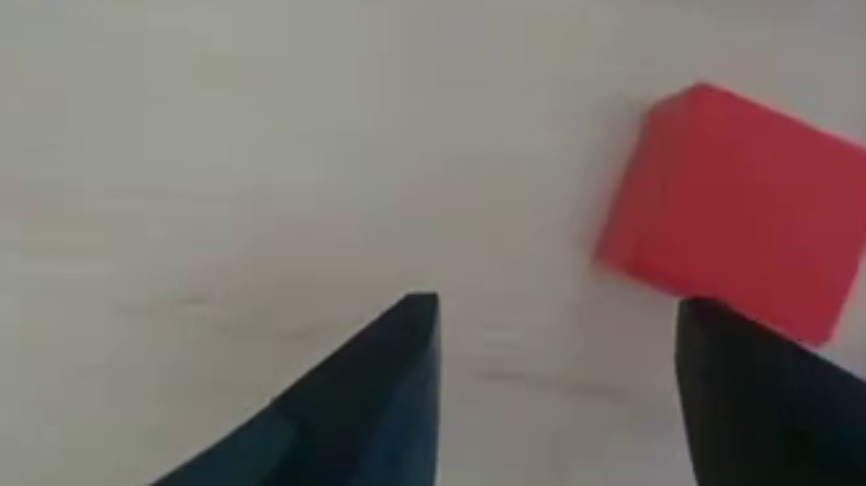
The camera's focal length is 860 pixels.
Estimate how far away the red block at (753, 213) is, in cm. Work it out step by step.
Physical span ≈ 3.8 cm
Opposite edges: (631, 165), (860, 256)
Span in the image = √((860 - 631)² + (256 - 165)²) = 246 px
Depth = focal length × physical span / span in the image = 860 × 3.8 / 246 = 13.3 cm
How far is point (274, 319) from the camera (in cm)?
14.7
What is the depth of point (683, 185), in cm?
12.6
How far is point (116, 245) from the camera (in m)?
0.147
